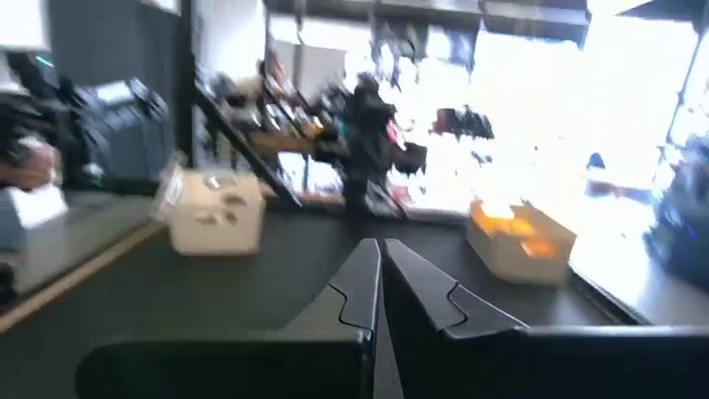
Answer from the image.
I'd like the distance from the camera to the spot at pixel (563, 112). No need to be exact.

300 centimetres.

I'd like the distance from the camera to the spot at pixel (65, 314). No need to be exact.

38 centimetres.

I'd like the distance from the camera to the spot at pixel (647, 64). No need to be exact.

289 centimetres.

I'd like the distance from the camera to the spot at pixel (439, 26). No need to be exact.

266 centimetres.

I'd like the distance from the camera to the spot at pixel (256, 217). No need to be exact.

57 centimetres.

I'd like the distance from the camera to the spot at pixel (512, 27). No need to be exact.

277 centimetres.

